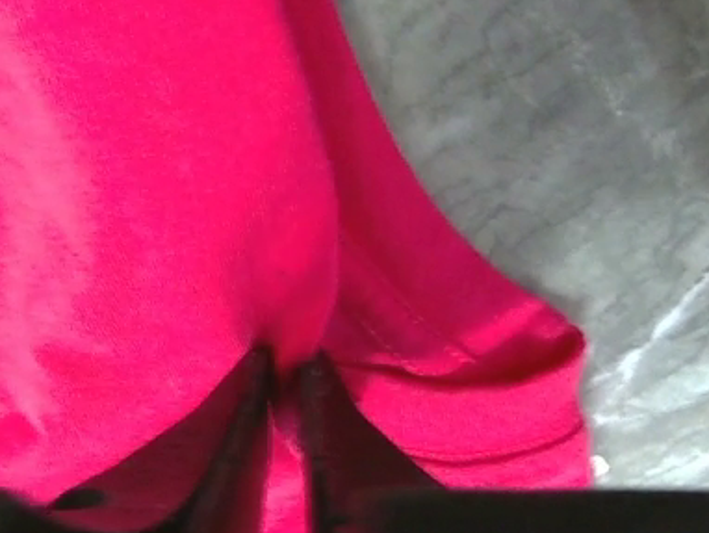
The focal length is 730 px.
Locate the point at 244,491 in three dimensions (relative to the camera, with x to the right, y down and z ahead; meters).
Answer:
(-0.016, 0.032, 0.104)

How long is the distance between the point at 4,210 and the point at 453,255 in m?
0.083

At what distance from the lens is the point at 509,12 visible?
118 mm

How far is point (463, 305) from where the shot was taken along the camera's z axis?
0.477 ft

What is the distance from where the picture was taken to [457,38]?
0.394 feet

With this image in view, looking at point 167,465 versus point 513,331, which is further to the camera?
point 513,331

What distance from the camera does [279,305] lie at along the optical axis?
0.141m

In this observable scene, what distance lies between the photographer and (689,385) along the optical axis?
0.164 m

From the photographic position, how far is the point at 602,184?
0.136 metres

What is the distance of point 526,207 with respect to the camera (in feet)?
0.452

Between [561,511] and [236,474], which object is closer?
[561,511]

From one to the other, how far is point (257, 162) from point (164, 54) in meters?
0.023

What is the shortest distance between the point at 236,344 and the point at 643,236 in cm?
8.2

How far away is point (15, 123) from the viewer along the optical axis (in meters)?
0.118

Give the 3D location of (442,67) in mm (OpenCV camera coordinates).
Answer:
(15, -33, 123)

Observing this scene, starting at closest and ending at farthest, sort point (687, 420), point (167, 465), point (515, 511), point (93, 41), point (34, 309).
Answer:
point (515, 511), point (167, 465), point (93, 41), point (34, 309), point (687, 420)

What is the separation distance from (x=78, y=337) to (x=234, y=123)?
0.055 m

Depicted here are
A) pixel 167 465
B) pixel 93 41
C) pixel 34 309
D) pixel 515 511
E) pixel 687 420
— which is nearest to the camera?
pixel 515 511

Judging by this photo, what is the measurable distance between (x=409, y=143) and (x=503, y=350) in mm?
49

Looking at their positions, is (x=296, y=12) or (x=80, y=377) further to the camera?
(x=80, y=377)

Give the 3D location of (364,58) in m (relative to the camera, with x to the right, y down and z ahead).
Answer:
(0.002, -0.034, 0.121)

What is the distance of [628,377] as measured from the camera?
6.39 inches

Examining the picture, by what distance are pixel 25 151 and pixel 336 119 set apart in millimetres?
53
